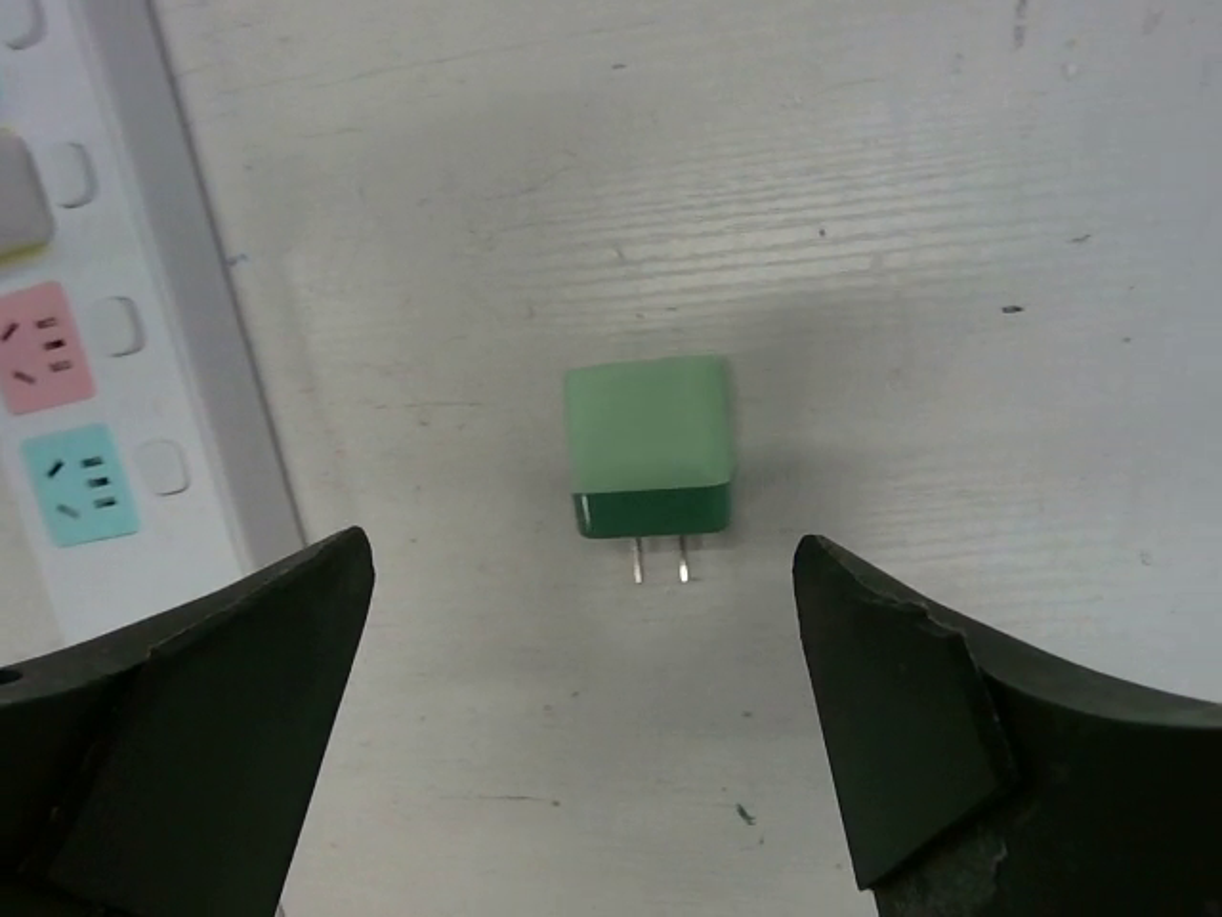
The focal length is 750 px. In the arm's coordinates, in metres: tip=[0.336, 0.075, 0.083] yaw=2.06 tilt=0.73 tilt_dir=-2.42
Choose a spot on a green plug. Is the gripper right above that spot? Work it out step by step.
Green plug: at (652, 430)
Spot straight below the gripper: (623, 504)
Error right in the image ≈ 0.008 m
Error up in the image ≈ 0.019 m
Image right, in the arm's axes = (cos(yaw), sin(yaw)) = (cos(2.06), sin(2.06)) = (-0.470, 0.883)
Image up, in the arm's axes = (-sin(yaw), cos(yaw)) = (-0.883, -0.470)
Move = error right * image right + error up * image up = 0.008 * (-0.470, 0.883) + 0.019 * (-0.883, -0.470) = (-0.021, -0.002) m
Target = tip + move = (0.336, 0.075) + (-0.021, -0.002) = (0.315, 0.073) m
Distance to move = sqrt((-0.021)^2 + (-0.002)^2) = 0.021 m
Lined up (within 0.02 m)? 0.021 >= 0.02, so no
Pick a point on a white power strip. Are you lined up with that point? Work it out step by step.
White power strip: at (138, 447)
Spot straight below the gripper: (623, 504)
Error right in the image ≈ -0.143 m
Error up in the image ≈ 0.009 m
Image right, in the arm's axes = (cos(yaw), sin(yaw)) = (cos(2.06), sin(2.06)) = (-0.470, 0.883)
Image up, in the arm's axes = (-sin(yaw), cos(yaw)) = (-0.883, -0.470)
Move = error right * image right + error up * image up = -0.143 * (-0.470, 0.883) + 0.009 * (-0.883, -0.470) = (0.059, -0.130) m
Target = tip + move = (0.336, 0.075) + (0.059, -0.130) = (0.395, -0.055) m
Distance to move = sqrt(0.059^2 + (-0.130)^2) = 0.143 m
Lined up (within 0.02 m)? 0.143 >= 0.02, so no
